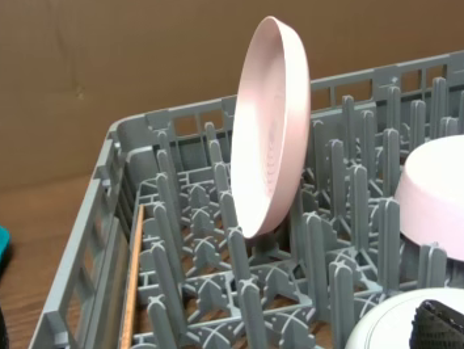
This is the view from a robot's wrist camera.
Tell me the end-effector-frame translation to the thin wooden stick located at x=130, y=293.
left 6.4 cm, down 16.8 cm, forward 20.2 cm
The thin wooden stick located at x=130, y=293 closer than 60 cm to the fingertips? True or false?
true
